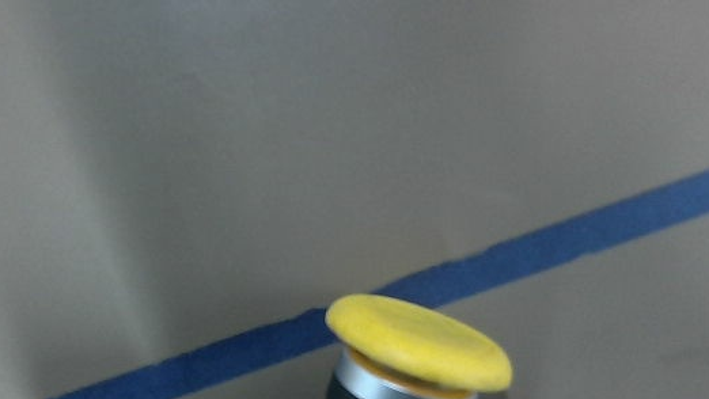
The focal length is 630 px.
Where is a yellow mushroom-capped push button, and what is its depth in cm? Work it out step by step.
Pixel: (404, 337)
Endpoints: (327, 312), (511, 374)
Span in pixels = √((511 − 327)² + (374 − 312)²) = 194 px
Physical span ≈ 3.7 cm
Distance = focal length × physical span ÷ span in pixels = 630 × 3.7 ÷ 194 = 12.0 cm
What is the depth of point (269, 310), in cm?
15.0
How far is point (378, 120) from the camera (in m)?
0.147
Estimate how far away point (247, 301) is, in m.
0.150
